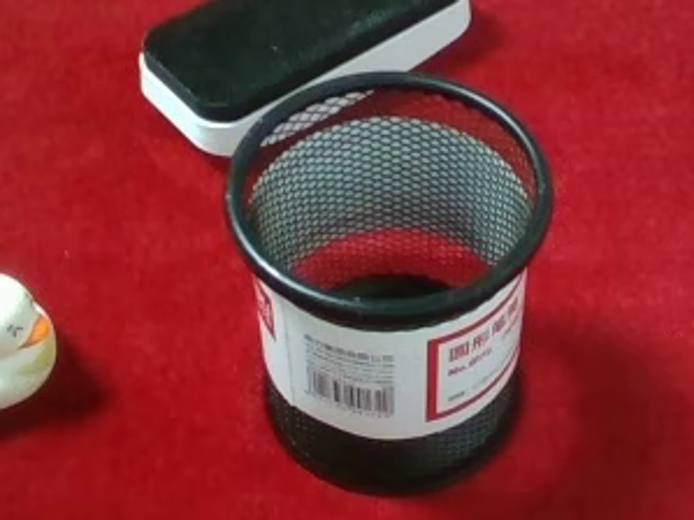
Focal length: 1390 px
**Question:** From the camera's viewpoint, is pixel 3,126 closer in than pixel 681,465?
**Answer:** no

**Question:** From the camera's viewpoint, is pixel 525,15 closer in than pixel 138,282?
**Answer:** no

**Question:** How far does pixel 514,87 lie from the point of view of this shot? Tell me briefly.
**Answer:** 54.1 cm or so.

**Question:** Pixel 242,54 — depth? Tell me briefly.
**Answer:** Maybe 51.1 cm.

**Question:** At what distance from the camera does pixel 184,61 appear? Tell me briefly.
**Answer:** 51.1 cm from the camera.

